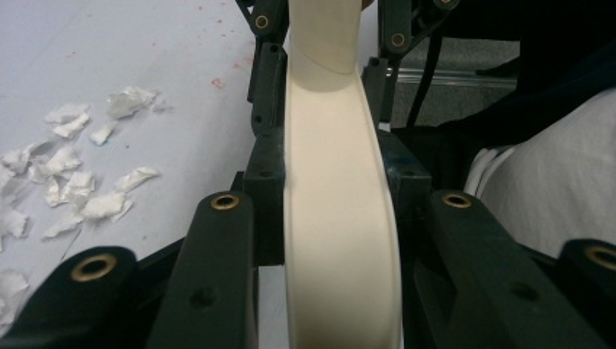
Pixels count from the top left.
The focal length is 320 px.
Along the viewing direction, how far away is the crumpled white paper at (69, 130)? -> 0.256 m.
